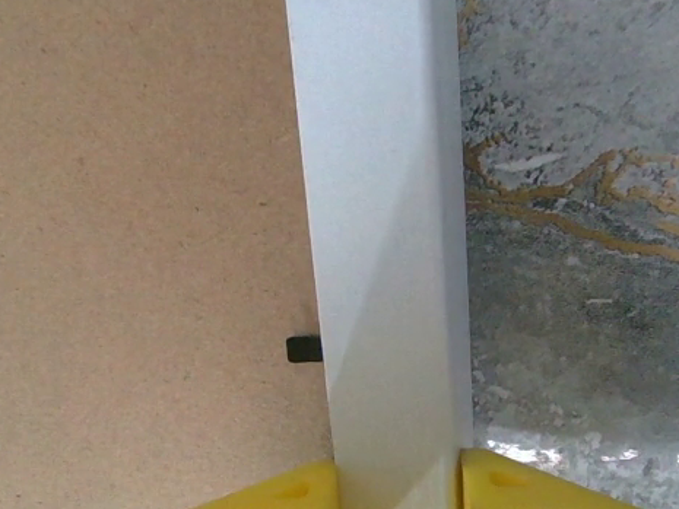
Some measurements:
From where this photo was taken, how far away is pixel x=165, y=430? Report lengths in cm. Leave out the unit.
12.8
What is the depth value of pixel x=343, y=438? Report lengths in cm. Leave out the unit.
8.3
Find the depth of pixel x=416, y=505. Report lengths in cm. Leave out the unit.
8.1
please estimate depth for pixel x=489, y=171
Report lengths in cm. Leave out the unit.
9.3
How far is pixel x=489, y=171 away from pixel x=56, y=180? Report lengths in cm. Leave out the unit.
8.9
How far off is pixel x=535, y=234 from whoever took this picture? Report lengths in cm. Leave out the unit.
9.3
